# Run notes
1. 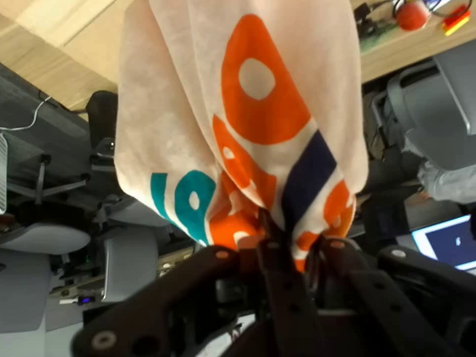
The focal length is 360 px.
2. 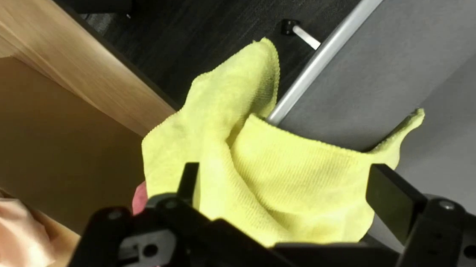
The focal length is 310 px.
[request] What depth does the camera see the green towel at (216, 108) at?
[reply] 20.8 centimetres
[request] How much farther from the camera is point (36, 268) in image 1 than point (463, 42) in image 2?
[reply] 234.5 centimetres
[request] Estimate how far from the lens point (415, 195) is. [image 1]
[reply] 239.8 centimetres
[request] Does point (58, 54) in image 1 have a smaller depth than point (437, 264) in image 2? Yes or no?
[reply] no
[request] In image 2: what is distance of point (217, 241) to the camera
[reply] 8.7 centimetres
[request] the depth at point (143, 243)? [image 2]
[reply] 10.9 centimetres
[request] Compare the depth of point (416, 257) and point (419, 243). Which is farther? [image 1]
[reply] point (419, 243)
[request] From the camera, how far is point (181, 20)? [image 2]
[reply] 123.7 centimetres
